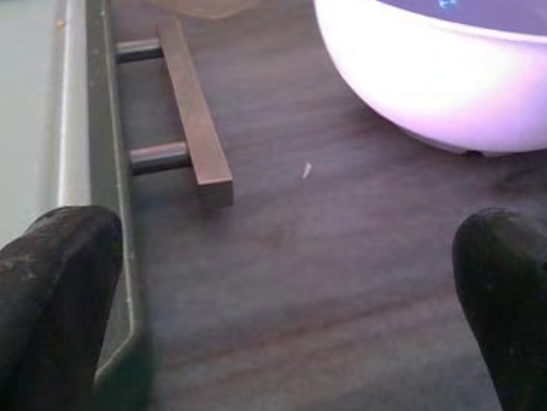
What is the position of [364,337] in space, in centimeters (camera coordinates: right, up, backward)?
(2.3, -3.3, -14.3)

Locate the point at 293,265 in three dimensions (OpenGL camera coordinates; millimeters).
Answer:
(6, -17, -162)

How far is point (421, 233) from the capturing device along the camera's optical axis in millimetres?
174

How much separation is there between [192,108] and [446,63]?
0.087m

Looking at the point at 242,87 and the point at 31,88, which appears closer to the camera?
the point at 31,88

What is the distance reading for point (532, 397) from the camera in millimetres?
76

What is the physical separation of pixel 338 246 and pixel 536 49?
75 millimetres

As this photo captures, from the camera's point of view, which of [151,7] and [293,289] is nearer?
[293,289]

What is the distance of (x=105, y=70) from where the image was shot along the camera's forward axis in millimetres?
216

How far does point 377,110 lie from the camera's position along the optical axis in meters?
0.204

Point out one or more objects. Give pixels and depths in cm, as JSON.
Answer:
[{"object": "lilac bowl", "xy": [505, 36], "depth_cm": 15.4}]

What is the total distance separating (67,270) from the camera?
0.240ft

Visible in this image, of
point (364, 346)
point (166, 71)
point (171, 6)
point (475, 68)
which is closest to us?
point (364, 346)

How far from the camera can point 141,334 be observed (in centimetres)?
12.3

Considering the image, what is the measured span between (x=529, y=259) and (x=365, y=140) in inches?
5.45

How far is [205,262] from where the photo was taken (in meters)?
0.162

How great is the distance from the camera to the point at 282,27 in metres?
0.294

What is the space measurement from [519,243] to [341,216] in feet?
0.318
